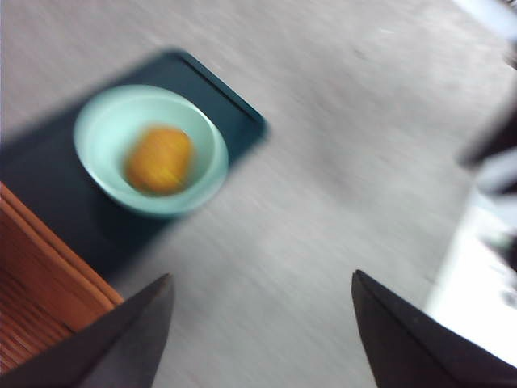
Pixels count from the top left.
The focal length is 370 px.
Distance from the fingertips to the teal-green bowl @ (111, 121): 28.3 centimeters.
